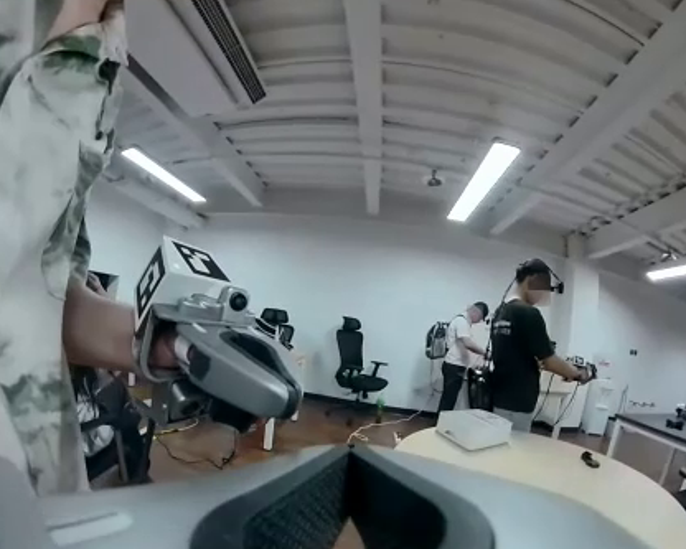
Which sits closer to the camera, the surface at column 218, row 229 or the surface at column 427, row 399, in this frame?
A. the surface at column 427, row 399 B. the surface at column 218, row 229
A. the surface at column 427, row 399
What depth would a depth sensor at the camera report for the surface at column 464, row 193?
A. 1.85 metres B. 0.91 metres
A. 1.85 metres
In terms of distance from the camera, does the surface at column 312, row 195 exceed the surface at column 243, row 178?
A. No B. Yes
B. Yes
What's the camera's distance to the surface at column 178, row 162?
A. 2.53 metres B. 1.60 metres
A. 2.53 metres
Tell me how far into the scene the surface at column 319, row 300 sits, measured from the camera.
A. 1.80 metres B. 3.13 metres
B. 3.13 metres
